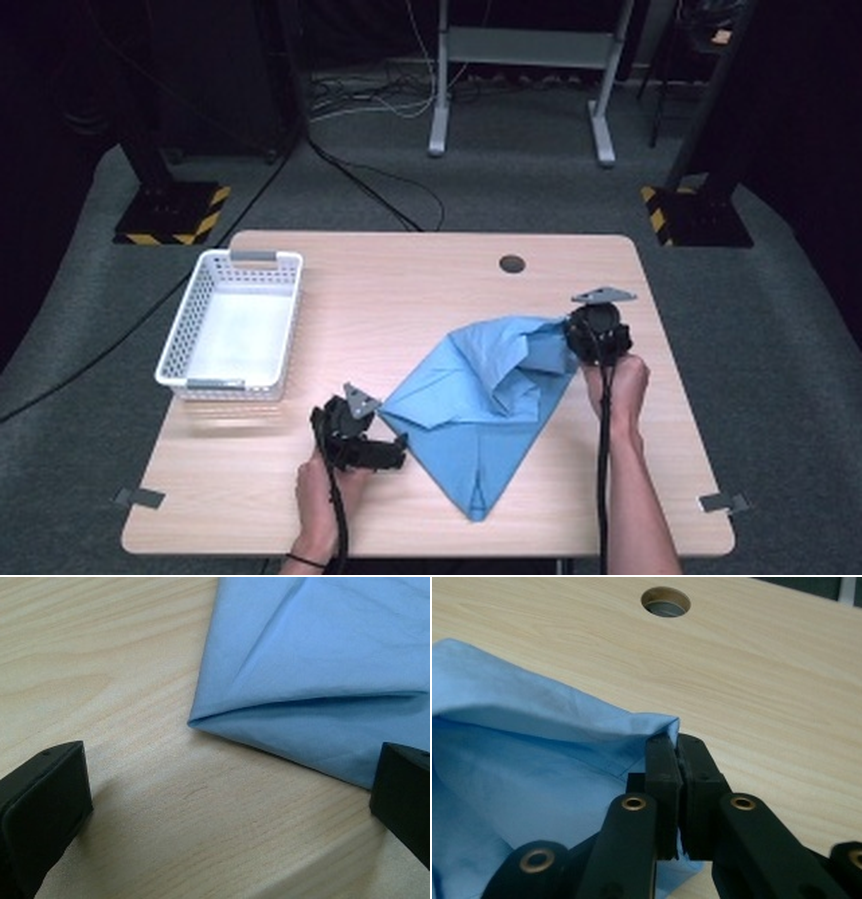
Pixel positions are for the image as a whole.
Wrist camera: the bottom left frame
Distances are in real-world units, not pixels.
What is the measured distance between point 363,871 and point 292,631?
3.30 inches

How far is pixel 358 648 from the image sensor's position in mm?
105

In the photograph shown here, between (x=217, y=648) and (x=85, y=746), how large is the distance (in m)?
0.06

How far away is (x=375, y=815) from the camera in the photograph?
3.80 inches

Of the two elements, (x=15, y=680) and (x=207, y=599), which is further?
(x=207, y=599)

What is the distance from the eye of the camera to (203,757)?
0.11 m

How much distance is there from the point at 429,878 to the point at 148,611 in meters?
0.15

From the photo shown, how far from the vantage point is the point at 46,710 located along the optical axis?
0.367 ft

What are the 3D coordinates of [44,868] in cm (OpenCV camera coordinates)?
(-4.0, 3.1, 6.7)

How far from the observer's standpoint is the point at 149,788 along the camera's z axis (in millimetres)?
100

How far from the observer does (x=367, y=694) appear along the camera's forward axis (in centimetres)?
9.7

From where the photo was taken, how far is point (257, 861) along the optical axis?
0.09 metres

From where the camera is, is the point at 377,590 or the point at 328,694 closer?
the point at 328,694

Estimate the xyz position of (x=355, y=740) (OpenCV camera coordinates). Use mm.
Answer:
(45, 1, 94)

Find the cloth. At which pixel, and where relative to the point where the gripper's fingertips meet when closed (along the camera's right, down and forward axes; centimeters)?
(323, 663), offset (3.2, -3.3, -1.2)

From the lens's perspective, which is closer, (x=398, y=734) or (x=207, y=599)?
(x=398, y=734)

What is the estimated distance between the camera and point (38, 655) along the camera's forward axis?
0.12 meters

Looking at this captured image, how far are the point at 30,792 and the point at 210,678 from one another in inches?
2.51
